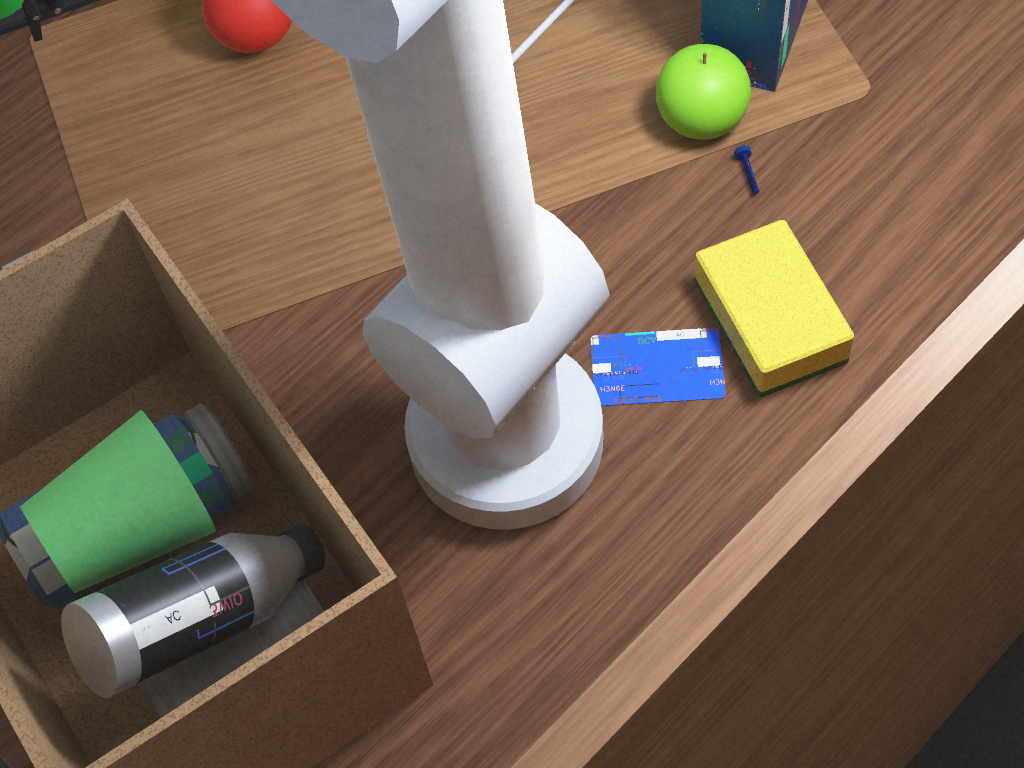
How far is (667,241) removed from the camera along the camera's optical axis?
114.0 cm

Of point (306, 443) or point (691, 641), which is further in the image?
point (306, 443)

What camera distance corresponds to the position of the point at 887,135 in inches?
46.09

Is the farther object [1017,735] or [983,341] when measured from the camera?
[1017,735]

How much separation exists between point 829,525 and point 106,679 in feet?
1.294

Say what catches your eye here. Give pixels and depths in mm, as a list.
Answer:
- card (658, 366): 1090 mm
- sponge (773, 308): 1066 mm

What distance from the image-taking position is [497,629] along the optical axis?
3.310ft

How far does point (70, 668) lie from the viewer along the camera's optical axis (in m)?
1.013

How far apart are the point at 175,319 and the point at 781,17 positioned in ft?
1.506

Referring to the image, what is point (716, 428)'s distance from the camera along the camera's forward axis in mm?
1066

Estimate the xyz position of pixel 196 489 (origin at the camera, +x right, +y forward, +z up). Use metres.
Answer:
(-0.190, 0.990, -0.064)

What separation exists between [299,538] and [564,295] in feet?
0.679

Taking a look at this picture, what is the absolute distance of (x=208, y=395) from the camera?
3.612 ft

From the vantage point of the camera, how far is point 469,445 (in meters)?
1.005

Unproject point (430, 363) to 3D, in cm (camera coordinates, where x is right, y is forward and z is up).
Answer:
(-4.4, 89.2, 1.1)

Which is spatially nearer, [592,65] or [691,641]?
[691,641]

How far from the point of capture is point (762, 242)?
3.581ft

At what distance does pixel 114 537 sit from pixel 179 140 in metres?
0.406
